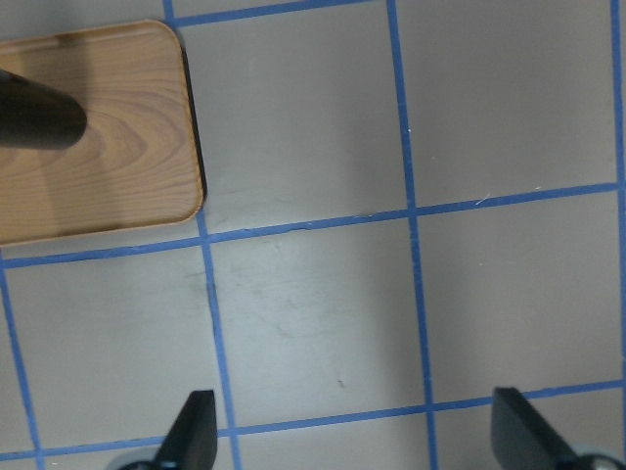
what depth is point (505, 84) at
Answer in a sentence.
I'd say 504 mm.
Work out how far point (212, 306) is from the camera's viewpoint. Answer in a sentence.
I'd say 531 mm.
How far is point (46, 382) away from point (212, 306)? Tell me briefly.
Roughly 222 mm in a straight line.
Distance, point (505, 84) to point (226, 304)? Tell me briefly.
roughly 403 mm
For this image, determine the depth of point (226, 304). Tell me briefly.
Around 531 mm.
Can you measure point (224, 189) to point (563, 402)? Tell me briefly.
About 482 mm, straight-line.
